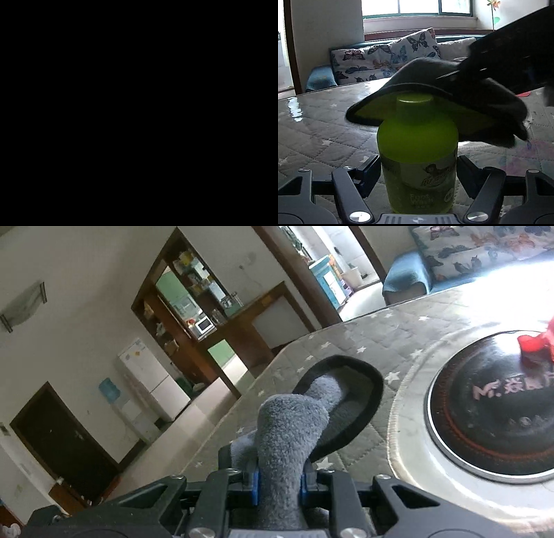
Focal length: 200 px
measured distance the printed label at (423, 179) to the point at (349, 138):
240mm
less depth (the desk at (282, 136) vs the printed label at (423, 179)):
the printed label
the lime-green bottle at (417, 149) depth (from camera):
113mm
